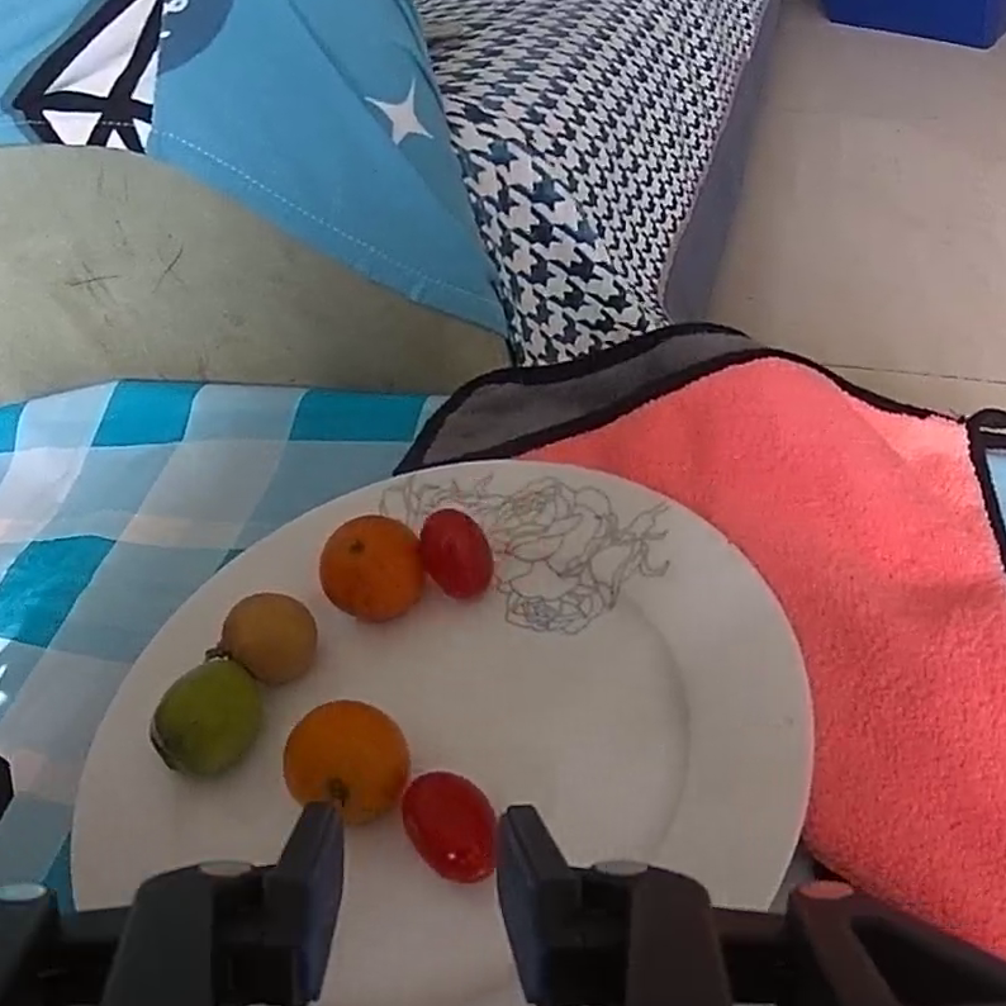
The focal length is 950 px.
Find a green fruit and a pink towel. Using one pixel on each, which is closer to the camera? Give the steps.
Green fruit: pixel (208, 716), depth ≈ 25.6 cm
Pink towel: pixel (968, 796), depth ≈ 17.3 cm
Depths: 17.3 < 25.6
Closer: pink towel
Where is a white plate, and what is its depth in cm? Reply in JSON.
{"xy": [623, 688], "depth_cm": 24.1}
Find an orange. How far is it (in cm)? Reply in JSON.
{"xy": [349, 757], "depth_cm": 23.0}
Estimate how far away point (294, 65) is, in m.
0.28
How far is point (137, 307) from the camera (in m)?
0.40
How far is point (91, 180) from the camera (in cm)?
34.7
